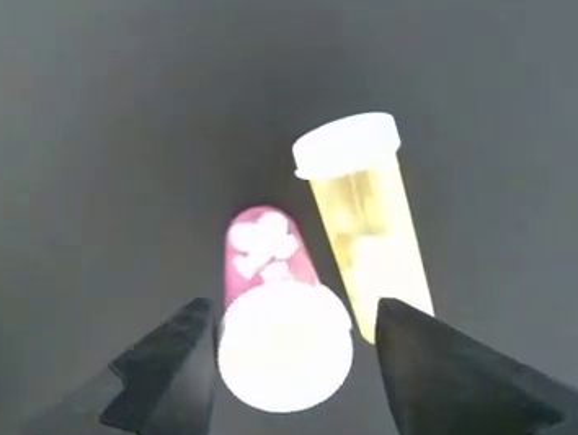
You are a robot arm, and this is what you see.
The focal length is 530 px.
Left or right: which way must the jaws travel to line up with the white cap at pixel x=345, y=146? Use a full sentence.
With respect to the fingers, the white cap at pixel x=345, y=146 is located on the right.
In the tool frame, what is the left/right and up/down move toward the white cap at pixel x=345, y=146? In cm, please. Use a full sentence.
In the end effector's frame, pointing the fingers straight at the white cap at pixel x=345, y=146 calls for a shift of 1.5 centimetres to the right and 3.1 centimetres up.
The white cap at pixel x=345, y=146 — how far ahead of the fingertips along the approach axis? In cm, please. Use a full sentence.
The white cap at pixel x=345, y=146 lies ahead of the gripper tips, along the gripper axis, by 3.1 centimetres.
